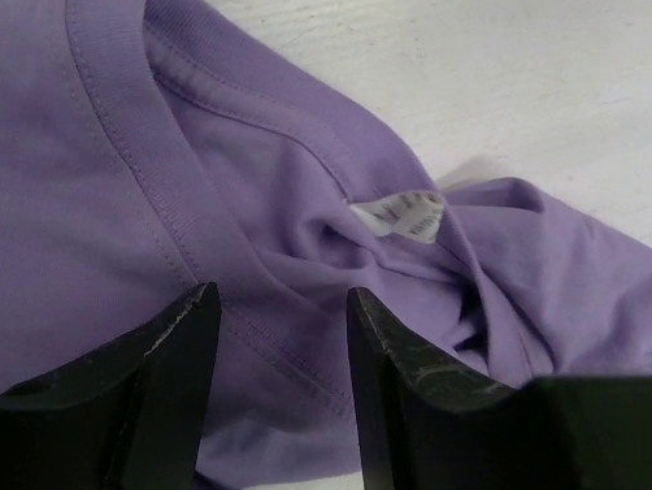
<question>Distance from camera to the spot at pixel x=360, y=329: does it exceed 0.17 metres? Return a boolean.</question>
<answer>False</answer>
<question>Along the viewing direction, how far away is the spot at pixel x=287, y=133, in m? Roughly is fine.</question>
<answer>0.16 metres.</answer>
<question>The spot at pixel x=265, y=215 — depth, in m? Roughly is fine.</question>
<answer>0.16 metres.</answer>
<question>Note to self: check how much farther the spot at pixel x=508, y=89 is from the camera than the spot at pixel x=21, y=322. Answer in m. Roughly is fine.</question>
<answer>0.05 metres.</answer>
